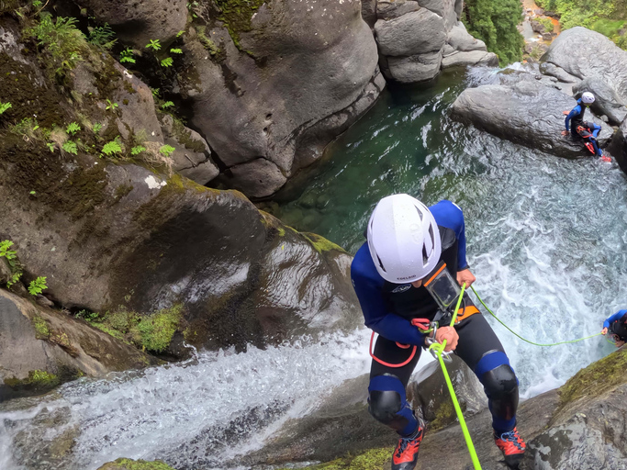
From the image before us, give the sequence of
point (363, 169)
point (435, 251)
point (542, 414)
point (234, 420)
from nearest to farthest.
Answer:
point (435, 251) < point (542, 414) < point (234, 420) < point (363, 169)

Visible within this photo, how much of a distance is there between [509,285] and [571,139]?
14.4 feet

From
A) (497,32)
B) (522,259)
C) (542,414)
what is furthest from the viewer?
(497,32)

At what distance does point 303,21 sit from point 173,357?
22.3ft

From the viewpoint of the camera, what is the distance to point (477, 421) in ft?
13.4

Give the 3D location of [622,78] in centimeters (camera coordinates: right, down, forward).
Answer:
(850, -430, 1200)

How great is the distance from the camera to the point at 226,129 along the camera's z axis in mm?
9115

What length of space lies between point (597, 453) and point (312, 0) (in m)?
8.68

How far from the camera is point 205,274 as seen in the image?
6295 mm

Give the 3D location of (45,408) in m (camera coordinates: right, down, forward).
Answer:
(-2.60, 1.68, 4.22)

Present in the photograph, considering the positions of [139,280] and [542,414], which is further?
[139,280]

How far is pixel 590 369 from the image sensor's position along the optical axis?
407 centimetres

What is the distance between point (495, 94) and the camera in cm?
1101

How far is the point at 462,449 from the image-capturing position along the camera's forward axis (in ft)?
11.7

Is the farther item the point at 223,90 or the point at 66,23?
the point at 223,90

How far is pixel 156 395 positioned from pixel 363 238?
5508 mm

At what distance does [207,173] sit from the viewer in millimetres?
9021

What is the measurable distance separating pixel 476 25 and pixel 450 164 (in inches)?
340

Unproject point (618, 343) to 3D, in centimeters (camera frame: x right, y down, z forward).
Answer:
(457, 163, 654)

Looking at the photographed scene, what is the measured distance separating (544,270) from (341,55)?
6.07m

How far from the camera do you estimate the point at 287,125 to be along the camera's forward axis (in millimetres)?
9898

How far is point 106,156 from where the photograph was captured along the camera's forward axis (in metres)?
5.81

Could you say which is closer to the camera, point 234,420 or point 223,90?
point 234,420
